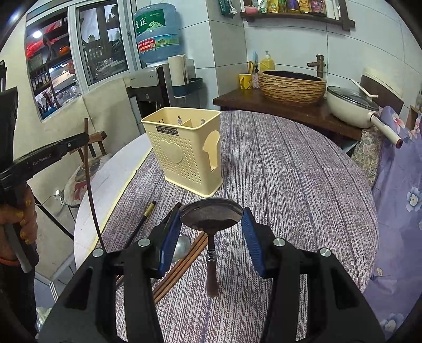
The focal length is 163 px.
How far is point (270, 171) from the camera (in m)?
0.350
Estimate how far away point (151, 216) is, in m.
0.298
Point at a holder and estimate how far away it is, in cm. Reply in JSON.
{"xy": [185, 156], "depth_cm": 27.0}
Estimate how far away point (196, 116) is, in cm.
28.7
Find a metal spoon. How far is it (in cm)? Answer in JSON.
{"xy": [211, 218], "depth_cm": 11.1}
